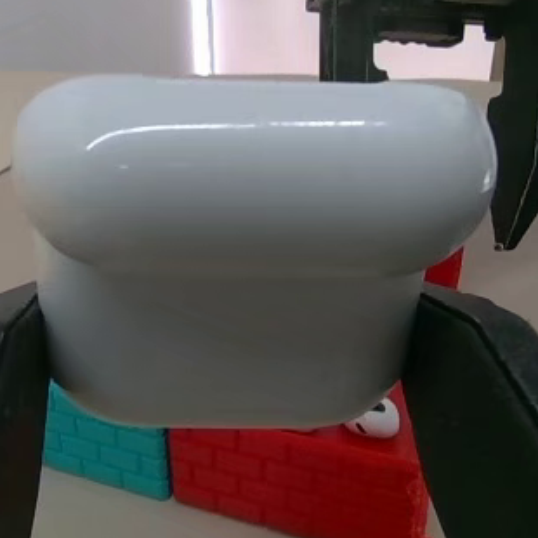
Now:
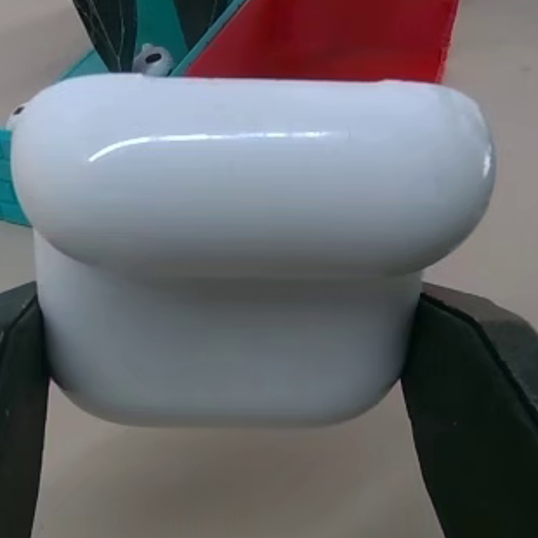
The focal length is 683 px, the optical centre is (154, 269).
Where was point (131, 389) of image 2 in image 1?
moved
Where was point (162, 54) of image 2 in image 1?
hidden
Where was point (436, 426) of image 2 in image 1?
on the gripper
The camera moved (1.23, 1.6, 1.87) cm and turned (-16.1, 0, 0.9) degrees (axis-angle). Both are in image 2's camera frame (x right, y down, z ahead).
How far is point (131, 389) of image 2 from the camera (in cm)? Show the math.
Same point in image 1: it moved, so can't triangulate
Estimated depth ≈ 9.0 cm
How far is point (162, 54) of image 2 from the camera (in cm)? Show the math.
Same point in image 1: hidden, so can't triangulate
Estimated depth ≈ 26.2 cm
